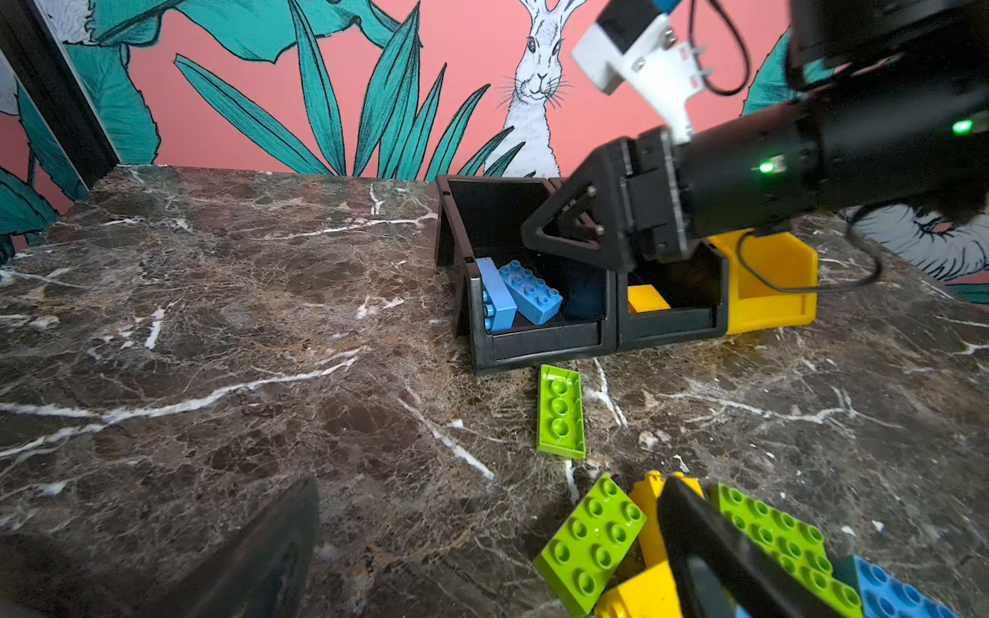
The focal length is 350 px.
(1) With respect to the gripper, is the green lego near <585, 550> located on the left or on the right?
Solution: Right
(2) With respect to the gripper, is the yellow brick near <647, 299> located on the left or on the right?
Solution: Right
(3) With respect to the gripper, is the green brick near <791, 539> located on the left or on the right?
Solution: Right
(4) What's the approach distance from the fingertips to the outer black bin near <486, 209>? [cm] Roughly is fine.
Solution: Around 30cm
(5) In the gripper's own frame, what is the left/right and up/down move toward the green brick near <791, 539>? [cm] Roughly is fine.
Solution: Right by 19cm, down by 14cm
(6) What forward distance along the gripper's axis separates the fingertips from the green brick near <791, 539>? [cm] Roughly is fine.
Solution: Around 7cm
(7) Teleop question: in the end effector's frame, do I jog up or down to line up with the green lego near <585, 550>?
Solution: Down
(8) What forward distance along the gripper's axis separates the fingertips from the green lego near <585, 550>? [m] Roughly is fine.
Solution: Around 0.05m
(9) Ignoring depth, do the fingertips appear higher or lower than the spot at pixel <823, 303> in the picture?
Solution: Lower
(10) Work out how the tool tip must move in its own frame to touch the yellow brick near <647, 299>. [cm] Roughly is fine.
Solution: Right by 16cm, down by 6cm, forward by 23cm
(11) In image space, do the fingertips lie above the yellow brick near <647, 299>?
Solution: No
